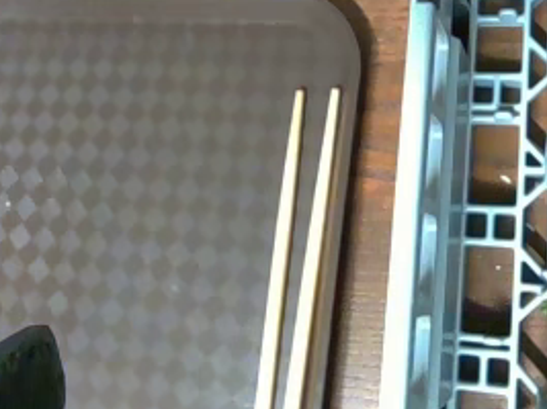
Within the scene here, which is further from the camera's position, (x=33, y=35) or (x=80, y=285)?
(x=33, y=35)

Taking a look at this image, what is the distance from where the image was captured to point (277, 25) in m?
0.381

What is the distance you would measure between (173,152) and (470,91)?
17.4cm

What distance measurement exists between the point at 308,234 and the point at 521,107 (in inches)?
5.07

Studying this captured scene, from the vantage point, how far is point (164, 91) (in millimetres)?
405

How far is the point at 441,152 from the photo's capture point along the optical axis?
0.901 ft

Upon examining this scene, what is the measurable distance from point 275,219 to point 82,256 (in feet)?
0.393

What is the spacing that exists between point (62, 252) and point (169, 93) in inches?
4.39

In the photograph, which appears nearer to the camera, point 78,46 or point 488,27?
point 488,27

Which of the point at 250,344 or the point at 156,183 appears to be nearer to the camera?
the point at 250,344

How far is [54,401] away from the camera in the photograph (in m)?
0.104

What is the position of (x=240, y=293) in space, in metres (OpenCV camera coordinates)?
(-0.016, 0.047, 0.370)

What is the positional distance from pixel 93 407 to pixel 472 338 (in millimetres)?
214

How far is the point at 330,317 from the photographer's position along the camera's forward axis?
0.339 metres

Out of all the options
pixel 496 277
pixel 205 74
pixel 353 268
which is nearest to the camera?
pixel 496 277

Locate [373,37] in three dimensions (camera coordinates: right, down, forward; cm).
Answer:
(5.6, -9.2, 36.0)

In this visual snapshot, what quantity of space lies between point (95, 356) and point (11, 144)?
5.67 inches

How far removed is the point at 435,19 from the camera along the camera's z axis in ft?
0.827

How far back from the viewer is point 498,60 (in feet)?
1.060

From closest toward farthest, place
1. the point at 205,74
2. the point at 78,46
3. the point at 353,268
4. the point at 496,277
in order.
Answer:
the point at 496,277
the point at 353,268
the point at 205,74
the point at 78,46

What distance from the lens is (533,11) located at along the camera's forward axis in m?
0.316

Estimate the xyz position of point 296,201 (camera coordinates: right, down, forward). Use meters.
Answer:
(0.013, -0.002, 0.363)

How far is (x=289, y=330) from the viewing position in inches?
14.00
